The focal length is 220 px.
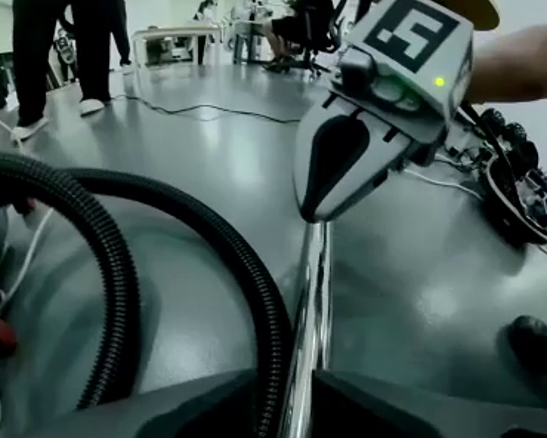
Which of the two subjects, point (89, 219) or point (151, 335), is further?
point (151, 335)

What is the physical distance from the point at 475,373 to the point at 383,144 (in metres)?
0.347

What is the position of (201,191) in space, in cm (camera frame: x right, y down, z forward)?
(-14.2, -5.7, 44.4)

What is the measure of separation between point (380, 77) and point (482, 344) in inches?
16.23

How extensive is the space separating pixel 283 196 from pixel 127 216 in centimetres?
29.9

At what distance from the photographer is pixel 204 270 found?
29.8 cm

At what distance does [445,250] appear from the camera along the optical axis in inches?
16.29

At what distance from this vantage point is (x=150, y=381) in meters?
0.181

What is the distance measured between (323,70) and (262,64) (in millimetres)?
1114

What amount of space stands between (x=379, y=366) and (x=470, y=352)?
6.96 inches

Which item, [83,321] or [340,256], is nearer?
[83,321]

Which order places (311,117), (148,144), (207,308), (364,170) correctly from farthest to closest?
1. (148,144)
2. (207,308)
3. (311,117)
4. (364,170)

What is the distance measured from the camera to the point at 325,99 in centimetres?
20.2

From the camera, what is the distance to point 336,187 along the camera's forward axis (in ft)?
0.611

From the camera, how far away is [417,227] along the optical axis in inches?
18.18

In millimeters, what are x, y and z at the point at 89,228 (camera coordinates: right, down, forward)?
(-181, 2, 189)

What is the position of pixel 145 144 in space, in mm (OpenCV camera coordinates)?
(-365, -225, 604)

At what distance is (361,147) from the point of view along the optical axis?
0.184 m

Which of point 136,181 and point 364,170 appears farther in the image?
point 136,181

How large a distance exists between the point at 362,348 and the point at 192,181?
44.0 centimetres

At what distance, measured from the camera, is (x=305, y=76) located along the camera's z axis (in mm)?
2347

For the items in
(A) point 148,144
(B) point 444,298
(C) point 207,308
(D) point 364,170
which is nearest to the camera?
(D) point 364,170

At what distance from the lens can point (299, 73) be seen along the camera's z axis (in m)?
2.512
